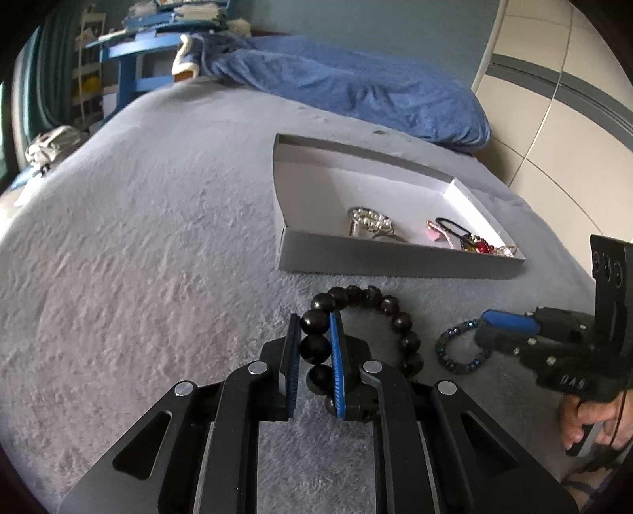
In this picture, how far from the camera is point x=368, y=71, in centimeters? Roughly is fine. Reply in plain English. The depth of point x=368, y=71 is 82 centimeters.
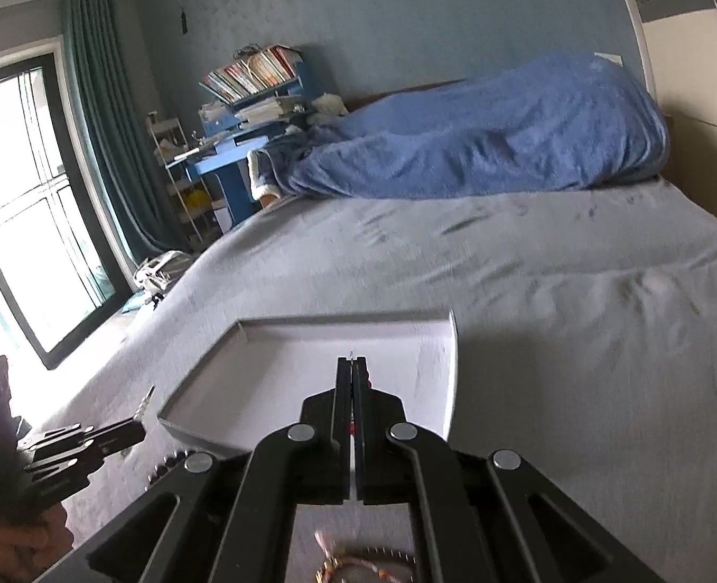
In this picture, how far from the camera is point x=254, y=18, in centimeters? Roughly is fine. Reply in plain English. The depth of point x=254, y=18 is 140 centimeters.
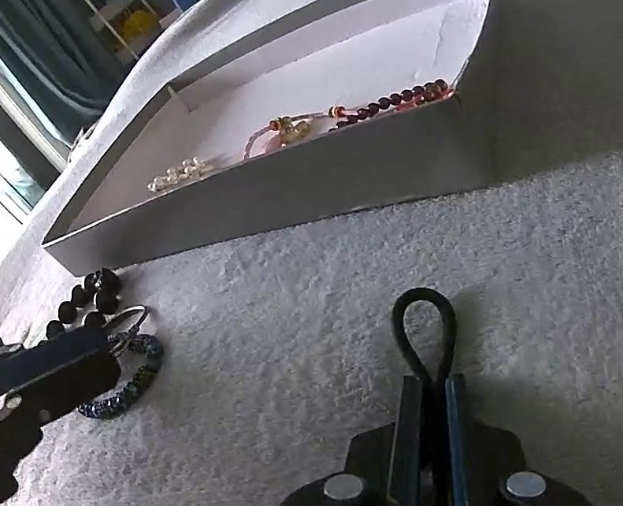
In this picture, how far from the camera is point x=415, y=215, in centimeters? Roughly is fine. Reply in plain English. The depth of point x=415, y=215 is 16 centimeters.
